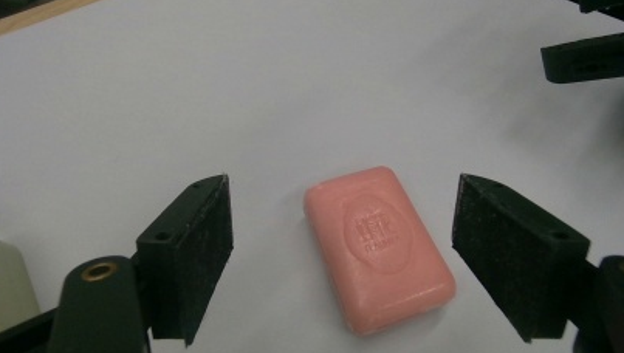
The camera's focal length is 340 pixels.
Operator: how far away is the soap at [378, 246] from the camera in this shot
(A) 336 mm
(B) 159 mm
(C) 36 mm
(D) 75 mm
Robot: B
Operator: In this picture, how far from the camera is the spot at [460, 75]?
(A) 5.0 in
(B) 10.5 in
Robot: B
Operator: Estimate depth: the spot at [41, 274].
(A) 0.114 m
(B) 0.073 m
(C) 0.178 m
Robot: C
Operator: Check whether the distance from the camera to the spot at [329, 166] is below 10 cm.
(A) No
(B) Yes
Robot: A
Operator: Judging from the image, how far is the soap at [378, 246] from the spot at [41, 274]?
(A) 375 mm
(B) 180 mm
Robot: B
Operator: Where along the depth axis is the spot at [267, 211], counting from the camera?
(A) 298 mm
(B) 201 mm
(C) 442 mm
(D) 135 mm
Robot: B
